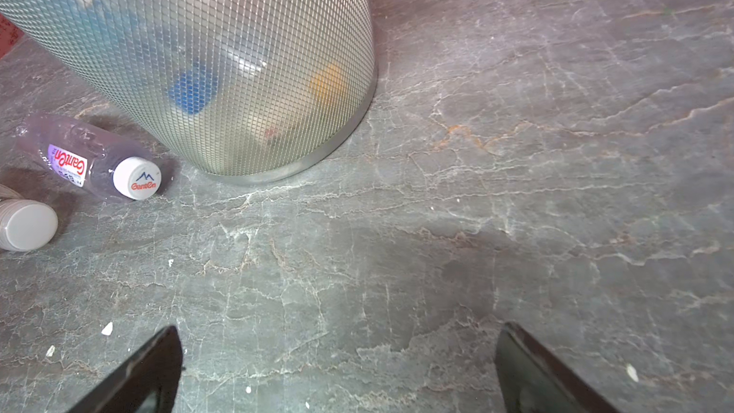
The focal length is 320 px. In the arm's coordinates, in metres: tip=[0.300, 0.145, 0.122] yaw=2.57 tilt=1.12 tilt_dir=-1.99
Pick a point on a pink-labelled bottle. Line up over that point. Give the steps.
Pink-labelled bottle: at (105, 163)
Where the gripper would land: (389, 376)
Offset right in the picture ≈ -0.213 m
Offset up in the picture ≈ 0.143 m
Picture right, in the arm's axes = (cos(yaw), sin(yaw)) = (cos(2.57), sin(2.57)) = (-0.841, 0.541)
Picture up, in the arm's axes = (-sin(yaw), cos(yaw)) = (-0.541, -0.841)
Move = offset right × picture right + offset up × picture up = -0.213 × (-0.841, 0.541) + 0.143 × (-0.541, -0.841) = (0.102, -0.235) m
Goal = tip + move = (0.300, 0.145) + (0.102, -0.235) = (0.402, -0.090) m
Length of the move = √(0.102² + (-0.235)²) = 0.256 m
Lined up before moving (within 0.02 m)? 0.256 ≥ 0.02, so no
